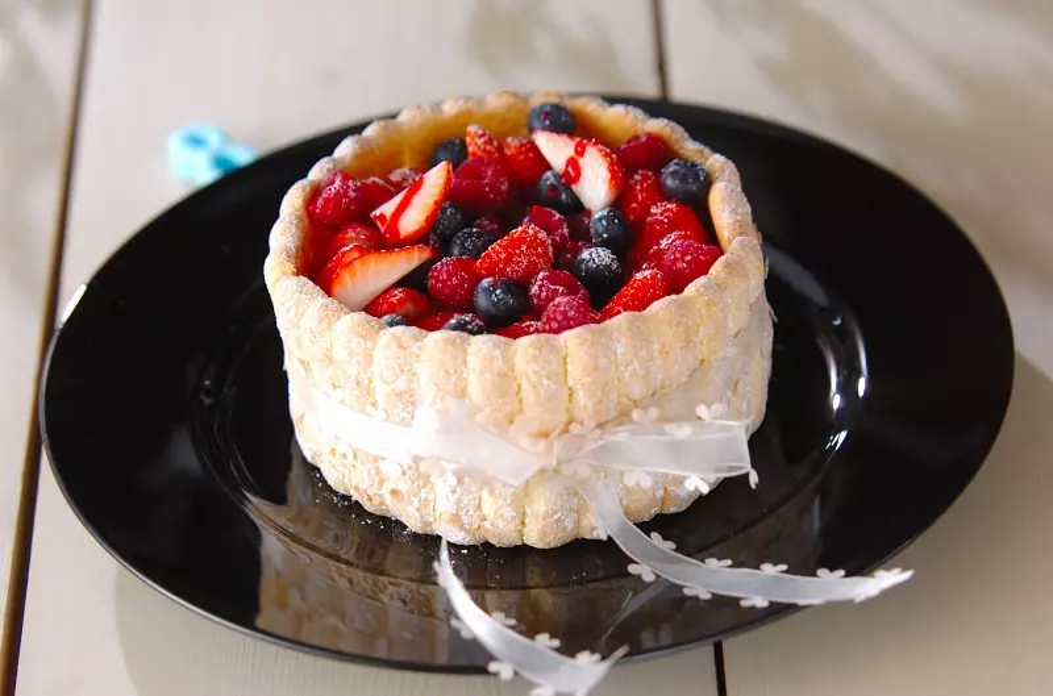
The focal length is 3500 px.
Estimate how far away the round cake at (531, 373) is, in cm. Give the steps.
Opposite edges: (275, 322), (771, 322)
Actual span: about 15.6 cm
Span in pixels = 771 - 275 = 496 px
Distance = focal length * actual span / span in pixels = 3500 * 15.6 / 496 = 110.1 cm
